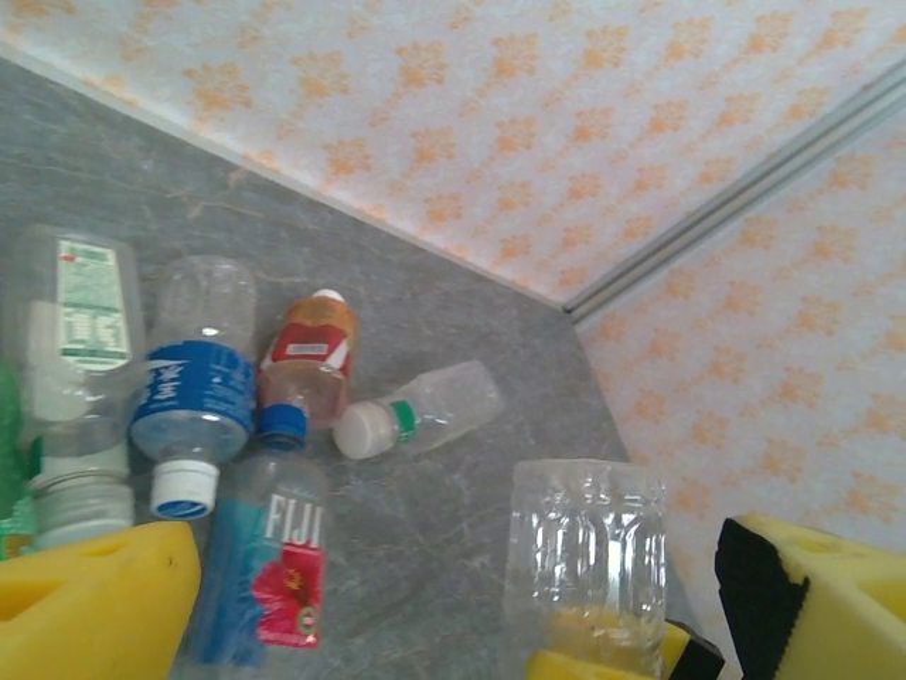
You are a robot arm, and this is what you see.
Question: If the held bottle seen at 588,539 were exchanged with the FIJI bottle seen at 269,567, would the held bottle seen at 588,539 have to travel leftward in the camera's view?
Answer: yes

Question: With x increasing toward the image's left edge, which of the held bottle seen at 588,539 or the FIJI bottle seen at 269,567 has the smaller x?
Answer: the held bottle

